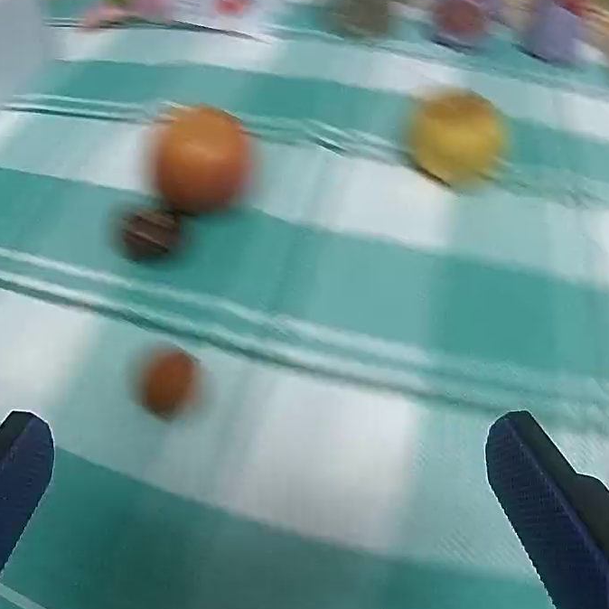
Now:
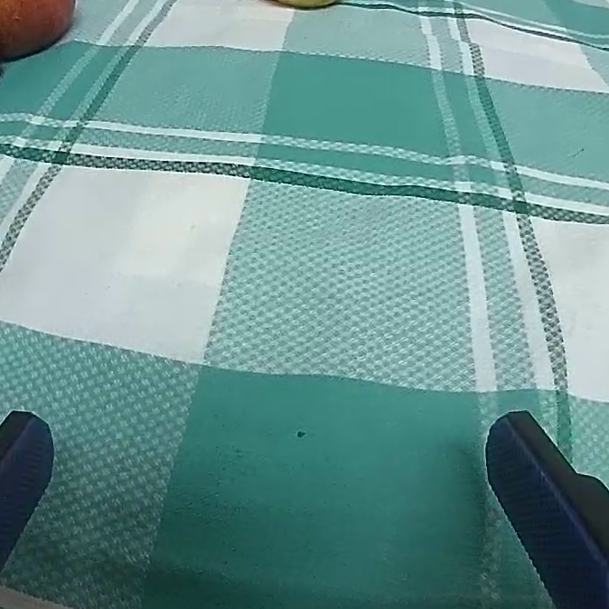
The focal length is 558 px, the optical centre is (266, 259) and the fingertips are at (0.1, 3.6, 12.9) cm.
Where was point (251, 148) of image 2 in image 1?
[418, 364]
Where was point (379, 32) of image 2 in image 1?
[516, 223]
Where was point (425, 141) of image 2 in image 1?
[546, 358]
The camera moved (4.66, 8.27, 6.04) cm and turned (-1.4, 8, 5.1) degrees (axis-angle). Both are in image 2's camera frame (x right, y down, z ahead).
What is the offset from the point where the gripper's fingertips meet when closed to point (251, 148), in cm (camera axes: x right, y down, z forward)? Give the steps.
In image 1: (418, 364)
Lens distortion: small
With the camera's turn undone = (418, 364) rotated by (1.4, -8, -5.1) degrees = (344, 337)
Disparity in y = 337 - 148 = 189 px
Pixels from centre = 337 - 259 = 78 px
Depth = (focal length * move down - pixels from centre * move ahead) / disparity = (558 * 8.27 - 78 * 6.04) / 189 = (4614.66 - 471.12) / 189 = 4143.54 / 189 = 21.9 cm
Right of the camera = (x - centre x) * depth / focal length = (251 - 266) * 21.9 / 558 = -0.6 cm
Down from the camera = (y - centre y) * depth / focal length = (148 - 259) * 21.9 / 558 = -4.4 cm
Offset = (right, down, depth) - fingertips = (-0.6, -4.4, 21.9) - (0.1, 3.6, 12.9) = (-0.7, -8.0, 9.0) cm
Would the fingertips close on that exact spot? no
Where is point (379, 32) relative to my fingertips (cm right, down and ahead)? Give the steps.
In image 1: (516, 223)
Lens distortion: too large to triangulate
Estimated depth ≈ 28.4 cm
Right of the camera ≈ 6.2 cm
Down from the camera ≈ -12.5 cm
Offset = (right, down, depth) - fingertips = (6.2, -12.5, 28.4) - (0.1, 3.6, 12.9) = (6.1, -16.1, 15.5) cm
Would the fingertips close on that exact spot? no
